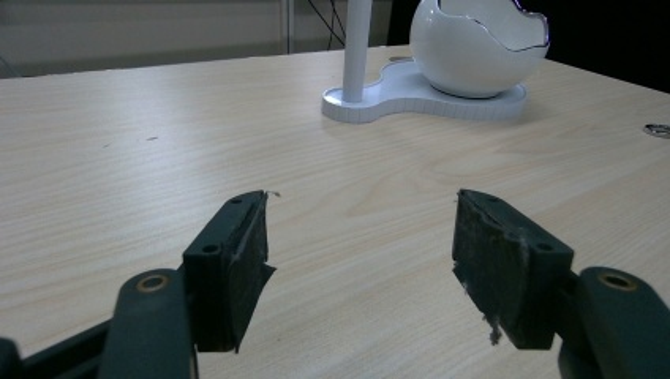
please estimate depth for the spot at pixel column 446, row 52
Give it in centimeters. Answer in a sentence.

Judging by eye, the spot at pixel column 446, row 52 is 32.0 cm from the camera.

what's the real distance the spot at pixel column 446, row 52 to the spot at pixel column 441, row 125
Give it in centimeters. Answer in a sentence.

The segment joining the spot at pixel column 446, row 52 and the spot at pixel column 441, row 125 has a length of 6.7 cm.

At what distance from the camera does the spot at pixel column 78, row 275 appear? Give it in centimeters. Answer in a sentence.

The spot at pixel column 78, row 275 is at a depth of 16.2 cm.

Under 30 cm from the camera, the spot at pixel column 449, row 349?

yep

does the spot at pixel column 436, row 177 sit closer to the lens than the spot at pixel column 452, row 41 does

yep

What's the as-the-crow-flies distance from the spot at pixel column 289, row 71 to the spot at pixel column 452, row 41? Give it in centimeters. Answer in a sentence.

From the spot at pixel column 289, row 71 to the spot at pixel column 452, row 41 it is 21.1 cm.

